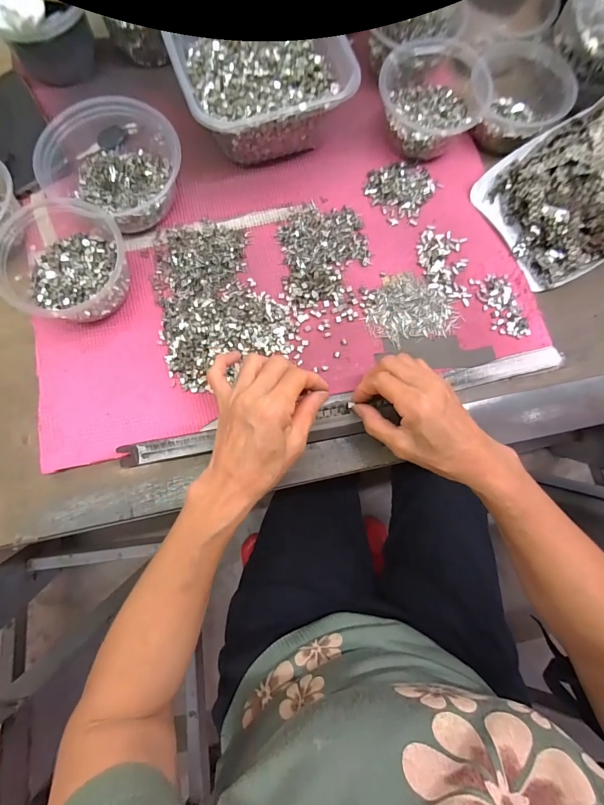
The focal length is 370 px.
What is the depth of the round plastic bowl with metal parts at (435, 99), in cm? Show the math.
Edge pixels: (432, 38), (432, 159)
Real size ≈ 13.7 cm
Size in the image = 159 − 38 = 121 px
Distance = focal length × real size ÷ size in the image = 370 × 13.7 ÷ 121 = 41.9 cm
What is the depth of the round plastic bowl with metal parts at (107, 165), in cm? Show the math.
Edge pixels: (32, 165), (181, 165)
Real size ≈ 15.6 cm
Size in the image = 181 − 32 = 149 px
Distance = focal length × real size ÷ size in the image = 370 × 15.6 ÷ 149 = 38.7 cm
